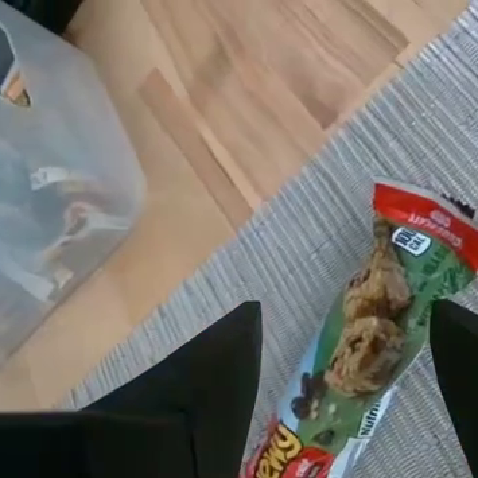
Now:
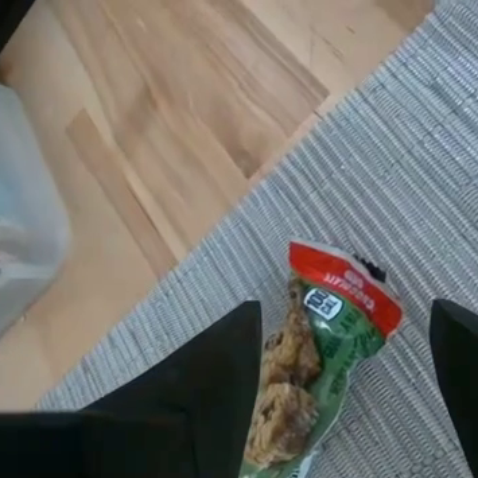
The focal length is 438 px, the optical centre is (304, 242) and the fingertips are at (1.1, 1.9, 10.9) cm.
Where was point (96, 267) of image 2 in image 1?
[171, 219]
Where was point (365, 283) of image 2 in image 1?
[453, 221]
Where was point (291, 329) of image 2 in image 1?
[377, 265]
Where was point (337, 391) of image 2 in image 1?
[424, 323]
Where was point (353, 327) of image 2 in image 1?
[442, 262]
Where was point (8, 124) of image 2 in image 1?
[83, 85]
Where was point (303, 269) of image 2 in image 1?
[387, 211]
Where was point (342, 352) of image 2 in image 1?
[431, 285]
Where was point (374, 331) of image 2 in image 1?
[463, 267]
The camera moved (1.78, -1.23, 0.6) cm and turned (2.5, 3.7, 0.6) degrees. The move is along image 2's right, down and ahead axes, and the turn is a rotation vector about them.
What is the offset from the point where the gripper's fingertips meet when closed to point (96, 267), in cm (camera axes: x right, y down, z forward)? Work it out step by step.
In image 1: (171, 219)
Lens distortion: small
Corrected for the turn = (171, 219) rotated by (-2.5, -3.7, -0.6) degrees = (139, 239)
Disparity in x = 139 - 96 = 43 px
Pixels from centre = 139 - 304 = -165 px
Depth = (focal length × move right - pixels from centre × move ahead) / disparity = (438 × 1.78 - (-165) × 0.6) / 43 = (779.64 - (-99)) / 43 = 878.64 / 43 = 20.4 cm
Right of the camera = (x - centre x) × depth / focal length = (96 - 304) × 20.4 / 438 = -9.7 cm
Down from the camera = (y - centre y) × depth / focal length = (267 - 242) × 20.4 / 438 = 1.2 cm
From the fingertips = (right, down, depth) - fingertips = (-9.7, 1.2, 20.4) - (1.1, 1.9, 10.9) = (-10.8, -0.7, 9.5) cm
Between the fingers? no
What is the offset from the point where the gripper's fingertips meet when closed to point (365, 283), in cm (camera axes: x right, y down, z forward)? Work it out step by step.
In image 1: (453, 221)
Lens distortion: small
Corrected for the turn = (453, 221) rotated by (-2.5, -3.7, -0.6) degrees = (422, 239)
Disparity in x = 422 - 365 = 57 px
Pixels from centre = 422 - 304 = 118 px
Depth = (focal length × move right - pixels from centre × move ahead) / disparity = (438 × 1.78 - 118 × 0.6) / 57 = (779.64 - 70.8) / 57 = 708.84 / 57 = 12.4 cm
Right of the camera = (x - centre x) × depth / focal length = (365 - 304) × 12.4 / 438 = 1.7 cm
Down from the camera = (y - centre y) × depth / focal length = (283 - 242) × 12.4 / 438 = 1.2 cm
From the fingertips = (right, down, depth) - fingertips = (1.7, 1.2, 12.4) - (1.1, 1.9, 10.9) = (0.6, -0.7, 1.5) cm
Between the fingers? no
